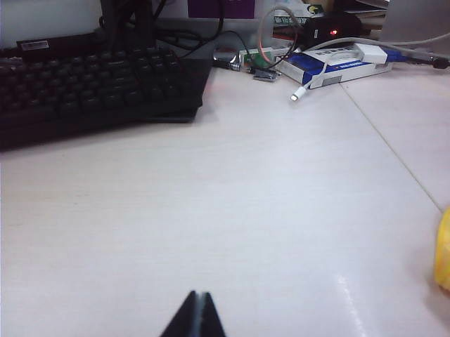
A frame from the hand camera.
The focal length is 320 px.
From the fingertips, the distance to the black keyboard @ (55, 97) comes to 13.9 in.
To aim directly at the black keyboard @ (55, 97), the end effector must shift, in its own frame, down.
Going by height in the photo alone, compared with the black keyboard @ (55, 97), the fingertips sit lower.
